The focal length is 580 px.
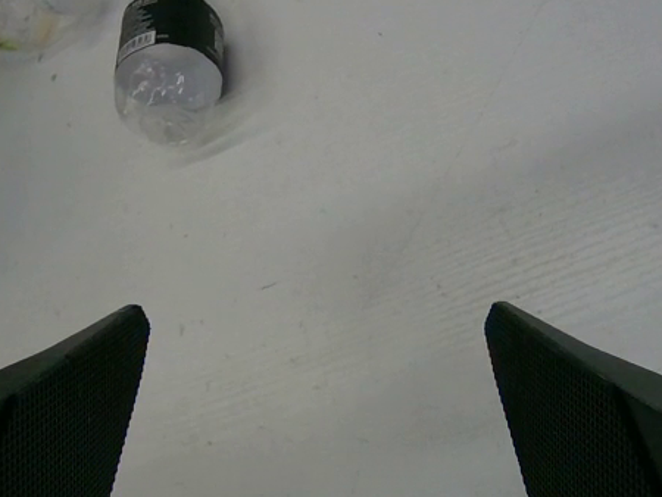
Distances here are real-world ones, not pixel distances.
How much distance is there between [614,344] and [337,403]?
135 mm

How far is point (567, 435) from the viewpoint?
0.337ft

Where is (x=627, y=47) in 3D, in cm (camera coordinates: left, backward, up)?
(-14.4, -27.9, 9.8)

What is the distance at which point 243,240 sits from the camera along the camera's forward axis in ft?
1.115

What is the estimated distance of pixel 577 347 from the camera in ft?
0.357

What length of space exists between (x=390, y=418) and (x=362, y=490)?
1.50 inches

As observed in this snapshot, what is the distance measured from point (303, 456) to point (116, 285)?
0.163m

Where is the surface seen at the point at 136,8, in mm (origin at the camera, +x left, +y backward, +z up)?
(113, -329, 139)

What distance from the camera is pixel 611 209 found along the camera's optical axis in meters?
0.268

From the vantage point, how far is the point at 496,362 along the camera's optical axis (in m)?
0.144

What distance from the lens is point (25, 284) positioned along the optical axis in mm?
400

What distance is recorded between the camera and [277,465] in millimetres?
306

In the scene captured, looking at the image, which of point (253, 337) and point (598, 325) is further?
point (253, 337)

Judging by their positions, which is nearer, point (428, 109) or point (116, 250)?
point (428, 109)

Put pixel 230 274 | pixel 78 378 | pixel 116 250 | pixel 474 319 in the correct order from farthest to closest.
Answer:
1. pixel 116 250
2. pixel 230 274
3. pixel 474 319
4. pixel 78 378

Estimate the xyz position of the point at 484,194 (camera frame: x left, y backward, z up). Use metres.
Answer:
(-0.077, -0.292, 0.027)

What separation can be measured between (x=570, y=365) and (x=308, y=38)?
0.294 metres

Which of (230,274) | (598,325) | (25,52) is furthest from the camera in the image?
(25,52)

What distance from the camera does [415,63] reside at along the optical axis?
320 millimetres

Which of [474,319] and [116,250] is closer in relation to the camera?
[474,319]

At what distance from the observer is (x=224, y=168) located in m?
0.355

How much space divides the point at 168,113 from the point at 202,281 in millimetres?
99

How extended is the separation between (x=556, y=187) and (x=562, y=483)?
0.657ft
